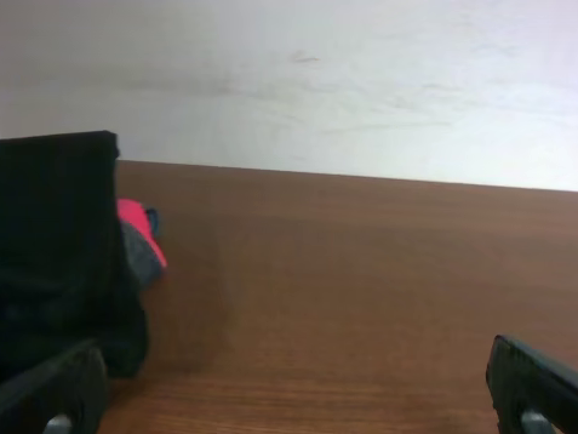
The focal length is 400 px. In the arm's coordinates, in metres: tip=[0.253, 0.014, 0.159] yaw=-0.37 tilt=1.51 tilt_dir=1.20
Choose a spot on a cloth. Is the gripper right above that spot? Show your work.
Cloth: pixel (26, 284)
Going straight down, the gripper lands: below the picture
Error right in the picture ≈ -0.151 m
Error up in the picture ≈ 0.105 m
Picture right, in the arm's axes = (cos(yaw), sin(yaw)) = (cos(-0.37), sin(-0.37)) = (0.932, -0.362)
Picture up, in the arm's axes = (-sin(yaw), cos(yaw)) = (0.362, 0.932)
Move = error right × picture right + error up × picture up = -0.151 × (0.932, -0.362) + 0.105 × (0.362, 0.932) = (-0.103, 0.153) m
Goal = tip + move = (0.253, 0.014) + (-0.103, 0.153) = (0.150, 0.167) m
Length of the move = √((-0.103)² + 0.153²) = 0.184 m
Lined up (within 0.02 m)? 0.184 ≥ 0.02, so no
